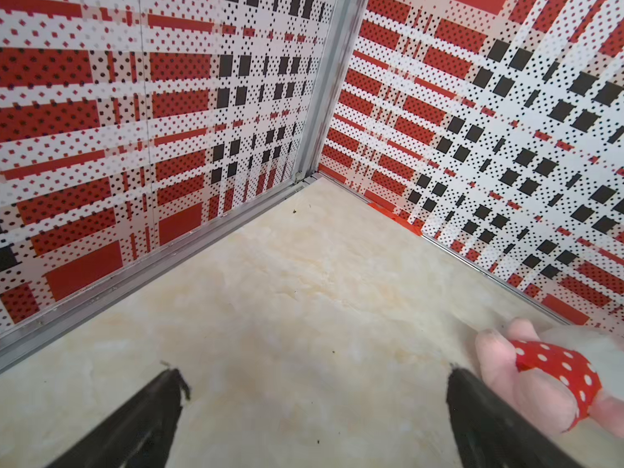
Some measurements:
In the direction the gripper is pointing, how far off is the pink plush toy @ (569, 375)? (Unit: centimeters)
Around 11.3 cm forward.
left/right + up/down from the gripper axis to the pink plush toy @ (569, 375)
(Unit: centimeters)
You'd move 24.3 cm to the right and 14.7 cm down.
